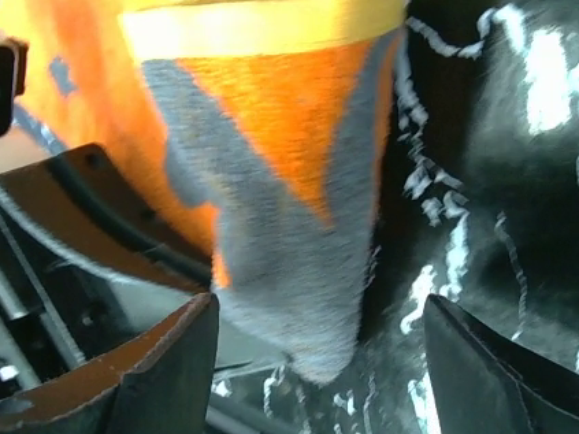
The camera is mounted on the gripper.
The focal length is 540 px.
**Please tell me the depth of the spot at <472, 301> as seen from the camera. Answer in a sentence.**
By my estimate, the spot at <472, 301> is 6.0 inches from the camera.

**The spot at <565, 115> is how far from the camera? Answer in a sentence.**
The distance from the camera to the spot at <565, 115> is 4.7 inches.

**Using depth, how far is the spot at <565, 115> from the spot at <464, 321>? Answer in a sentence.**
The estimated distance from the spot at <464, 321> to the spot at <565, 115> is 2.0 inches.

**How far into the scene is the spot at <101, 37>, counting from the camera? Answer in a sentence.**
In this image, the depth of the spot at <101, 37> is roughly 9.7 inches.

